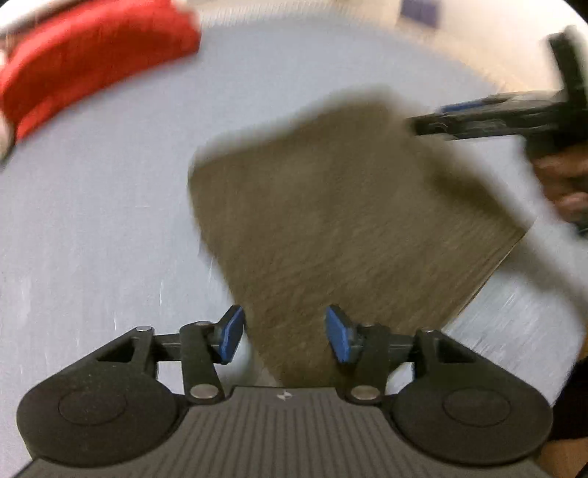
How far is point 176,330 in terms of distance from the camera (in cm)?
18.2

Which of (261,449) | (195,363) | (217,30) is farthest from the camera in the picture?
(217,30)

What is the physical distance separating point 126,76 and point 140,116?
0.847 ft

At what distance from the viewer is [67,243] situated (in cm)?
21.8

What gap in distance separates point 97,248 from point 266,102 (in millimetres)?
281

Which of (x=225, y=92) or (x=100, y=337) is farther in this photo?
(x=225, y=92)

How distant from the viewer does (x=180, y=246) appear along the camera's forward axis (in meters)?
0.219

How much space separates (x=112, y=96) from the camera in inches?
15.57

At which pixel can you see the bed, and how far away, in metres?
(110, 221), 0.233 metres

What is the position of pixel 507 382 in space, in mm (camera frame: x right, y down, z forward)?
(60, 37, 52)

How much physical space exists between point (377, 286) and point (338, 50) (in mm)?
551

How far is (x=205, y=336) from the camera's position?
10.0 centimetres

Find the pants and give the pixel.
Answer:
[342, 221]

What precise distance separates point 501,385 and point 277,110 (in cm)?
36.2

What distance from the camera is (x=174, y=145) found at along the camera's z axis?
29.2 cm

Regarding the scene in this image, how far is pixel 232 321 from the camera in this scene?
11.7 centimetres

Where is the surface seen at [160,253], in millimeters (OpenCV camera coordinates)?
(-112, 3, 215)

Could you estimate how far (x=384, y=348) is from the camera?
87mm

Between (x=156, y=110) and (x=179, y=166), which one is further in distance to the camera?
(x=156, y=110)
